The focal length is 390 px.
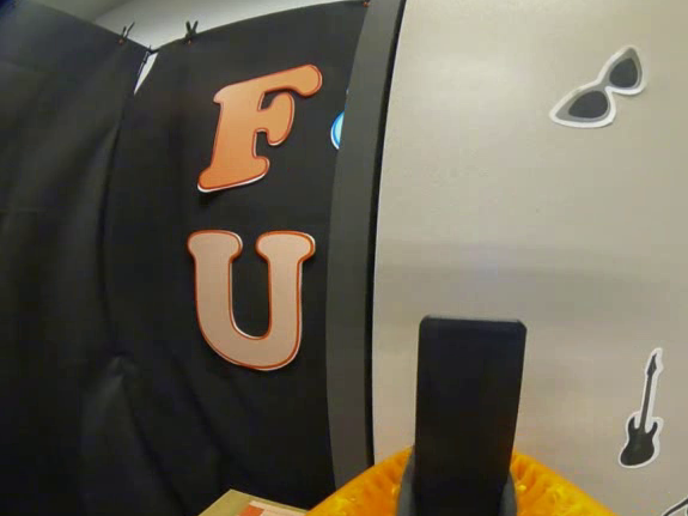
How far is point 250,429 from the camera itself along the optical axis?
72.5 cm

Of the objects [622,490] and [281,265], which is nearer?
[622,490]

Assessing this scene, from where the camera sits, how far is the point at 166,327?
2.653ft

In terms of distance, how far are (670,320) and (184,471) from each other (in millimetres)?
1009

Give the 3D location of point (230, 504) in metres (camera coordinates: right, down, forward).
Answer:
(-0.284, 0.560, 0.640)

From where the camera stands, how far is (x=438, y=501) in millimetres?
94

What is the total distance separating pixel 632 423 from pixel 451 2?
23.1 centimetres

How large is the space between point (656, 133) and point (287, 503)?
0.926 meters

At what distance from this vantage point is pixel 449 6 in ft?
0.476

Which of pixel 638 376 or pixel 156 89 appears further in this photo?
pixel 156 89

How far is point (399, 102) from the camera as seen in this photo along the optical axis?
0.484 feet

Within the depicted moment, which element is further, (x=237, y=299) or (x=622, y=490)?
(x=237, y=299)

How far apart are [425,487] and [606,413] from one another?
8.0 cm

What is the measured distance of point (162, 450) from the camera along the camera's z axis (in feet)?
2.526

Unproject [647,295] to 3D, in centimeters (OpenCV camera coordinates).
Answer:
(11.0, 1.4, 11.2)

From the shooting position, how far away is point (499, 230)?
133 mm

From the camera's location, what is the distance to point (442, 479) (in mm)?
96

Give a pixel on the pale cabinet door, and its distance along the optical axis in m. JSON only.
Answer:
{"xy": [631, 262], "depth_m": 0.115}
